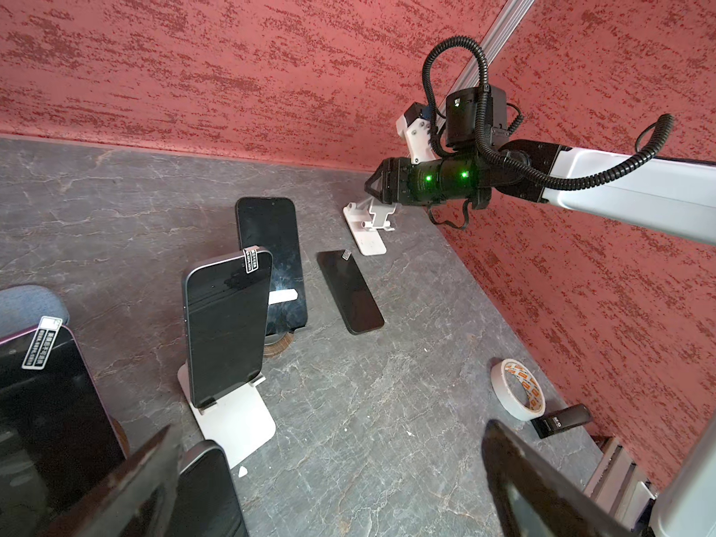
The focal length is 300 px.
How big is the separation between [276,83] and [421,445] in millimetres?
585

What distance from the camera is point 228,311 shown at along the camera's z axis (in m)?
0.236

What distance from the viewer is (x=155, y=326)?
0.327 meters

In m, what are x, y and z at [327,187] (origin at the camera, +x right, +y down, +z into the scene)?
(-0.071, -0.166, 0.662)

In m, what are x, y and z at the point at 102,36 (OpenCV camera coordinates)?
(-0.333, -0.283, 0.362)

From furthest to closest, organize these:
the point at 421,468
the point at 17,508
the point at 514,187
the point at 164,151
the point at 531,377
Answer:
the point at 531,377 > the point at 164,151 > the point at 421,468 > the point at 514,187 > the point at 17,508

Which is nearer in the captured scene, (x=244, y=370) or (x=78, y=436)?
(x=78, y=436)

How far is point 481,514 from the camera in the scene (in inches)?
15.63

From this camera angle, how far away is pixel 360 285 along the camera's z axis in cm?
52.3

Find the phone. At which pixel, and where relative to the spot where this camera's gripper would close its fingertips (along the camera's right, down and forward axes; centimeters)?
(206,493), offset (-7.1, 6.0, 5.9)

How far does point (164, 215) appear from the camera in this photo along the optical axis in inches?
16.36

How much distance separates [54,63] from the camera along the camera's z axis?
358 mm

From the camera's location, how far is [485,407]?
509 mm

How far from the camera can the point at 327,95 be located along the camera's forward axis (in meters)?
0.597

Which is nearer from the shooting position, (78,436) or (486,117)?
(78,436)

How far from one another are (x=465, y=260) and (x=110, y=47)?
2.619ft

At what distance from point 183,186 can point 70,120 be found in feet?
0.572

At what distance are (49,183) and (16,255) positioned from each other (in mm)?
114
